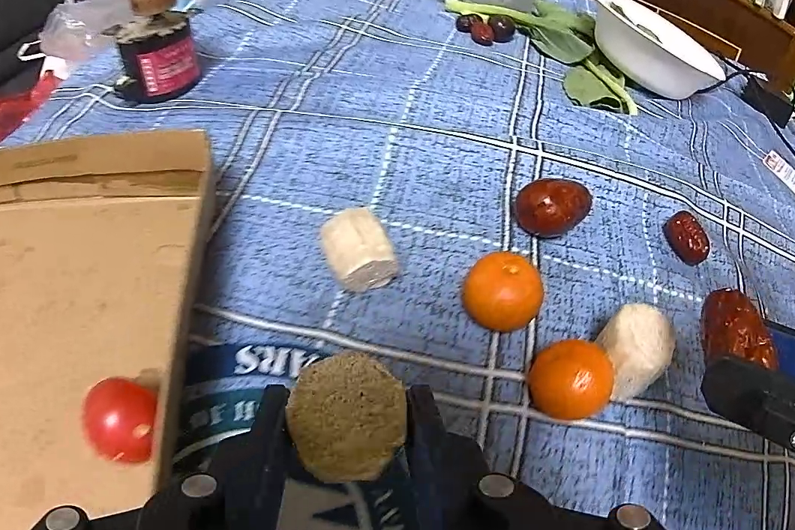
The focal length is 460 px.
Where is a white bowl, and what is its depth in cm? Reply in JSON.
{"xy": [651, 47], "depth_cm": 28.1}
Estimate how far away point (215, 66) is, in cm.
32.9
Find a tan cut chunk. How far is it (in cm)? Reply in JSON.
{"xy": [347, 426], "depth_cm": 10.3}
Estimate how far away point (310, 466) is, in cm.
10.2
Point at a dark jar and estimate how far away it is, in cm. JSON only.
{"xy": [156, 62], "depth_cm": 27.5}
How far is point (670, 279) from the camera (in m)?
0.204
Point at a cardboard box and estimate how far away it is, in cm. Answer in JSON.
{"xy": [70, 156], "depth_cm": 20.7}
